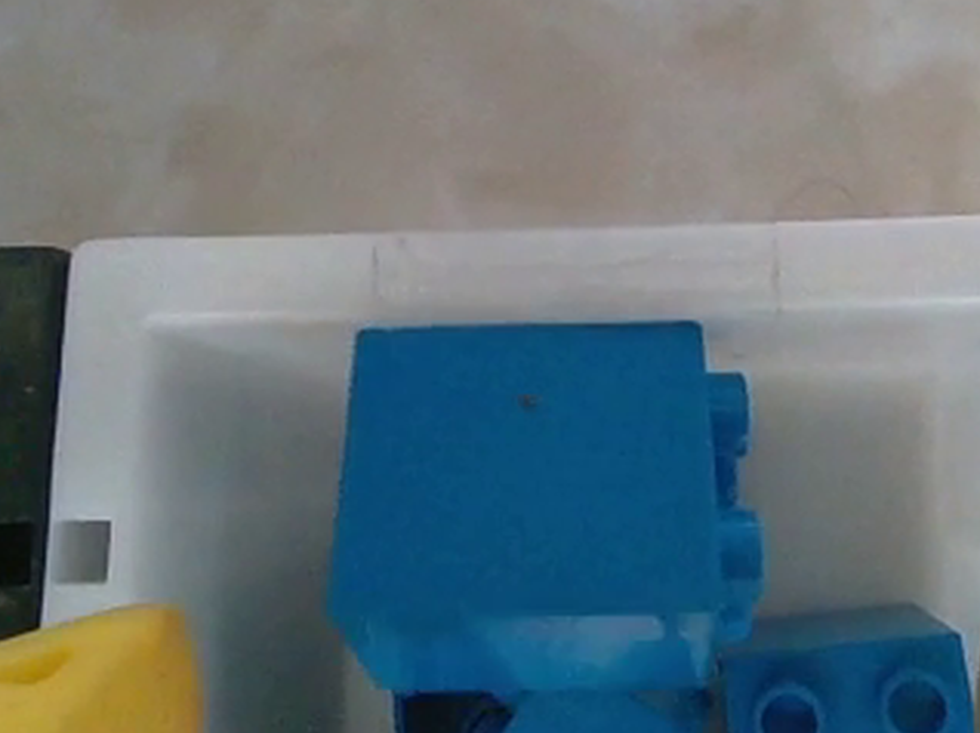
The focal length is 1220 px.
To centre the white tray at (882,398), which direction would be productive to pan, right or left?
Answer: Right
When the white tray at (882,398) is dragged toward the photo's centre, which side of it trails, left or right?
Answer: Right
